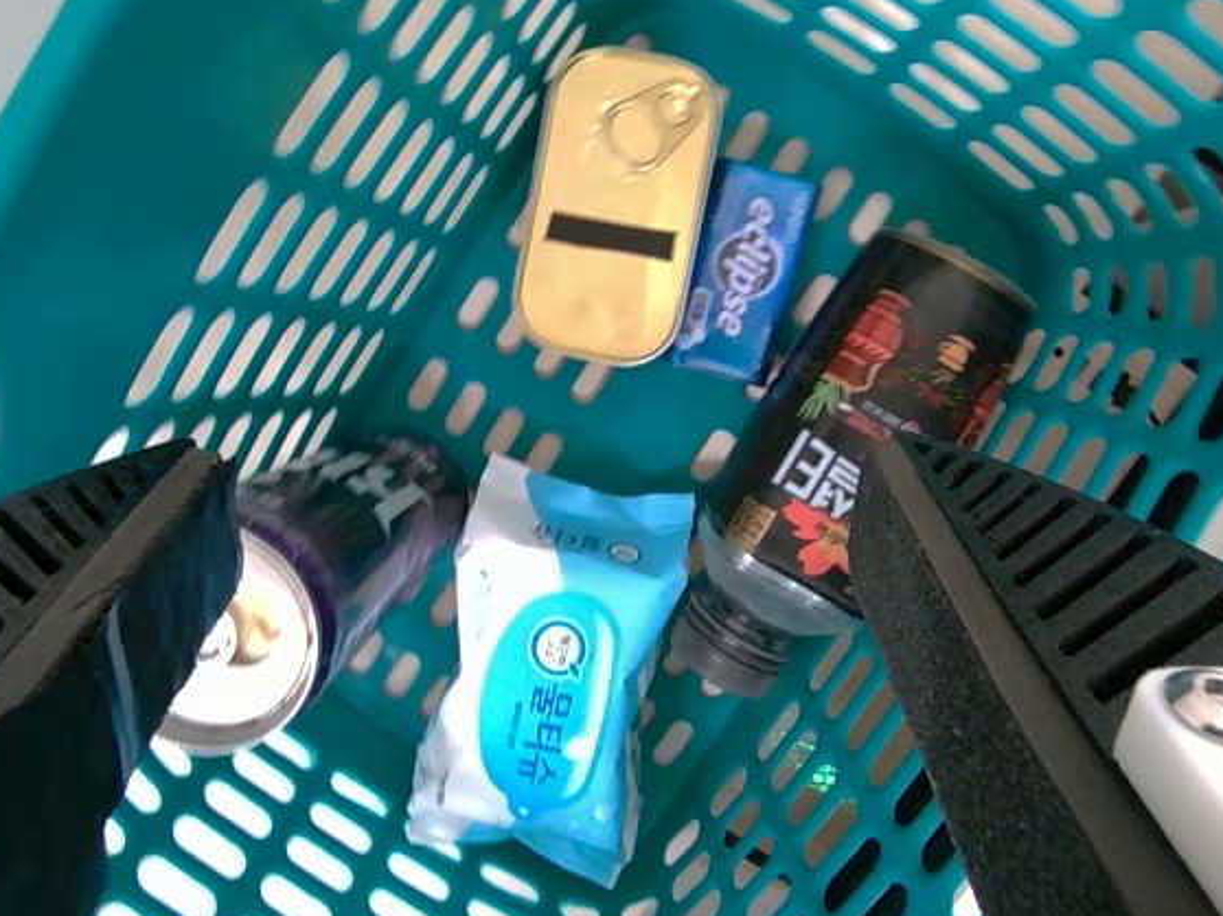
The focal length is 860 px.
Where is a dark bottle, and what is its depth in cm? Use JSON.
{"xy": [866, 421], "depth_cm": 26.7}
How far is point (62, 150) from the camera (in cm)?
13.3
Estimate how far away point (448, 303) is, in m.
0.331
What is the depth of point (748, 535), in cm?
27.4
